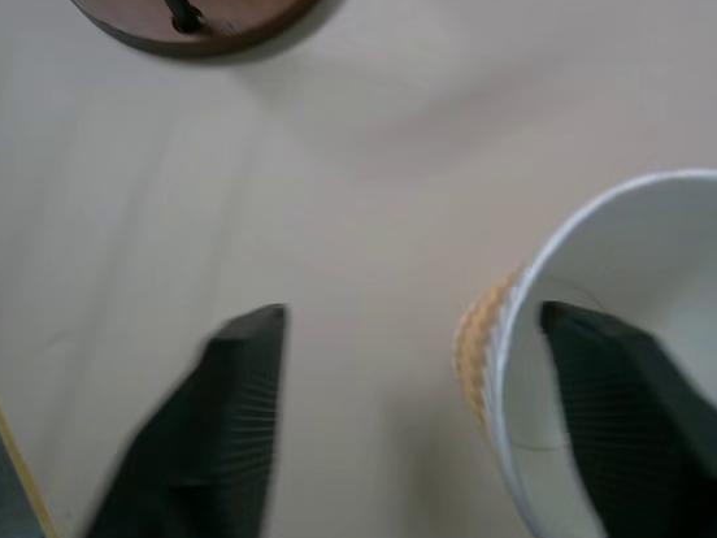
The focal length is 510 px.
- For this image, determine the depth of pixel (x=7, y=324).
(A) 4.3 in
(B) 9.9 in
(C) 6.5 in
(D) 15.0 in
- (C)
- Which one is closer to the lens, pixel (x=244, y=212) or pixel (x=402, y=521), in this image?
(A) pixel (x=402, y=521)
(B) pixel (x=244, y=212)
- (A)
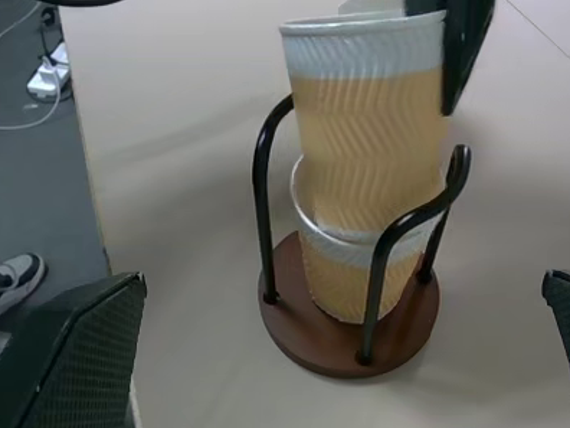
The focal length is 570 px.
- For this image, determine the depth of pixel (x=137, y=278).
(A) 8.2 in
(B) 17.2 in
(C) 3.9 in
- (C)
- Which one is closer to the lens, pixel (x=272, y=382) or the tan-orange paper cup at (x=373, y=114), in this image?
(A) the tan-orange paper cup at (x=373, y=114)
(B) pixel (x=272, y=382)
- (A)
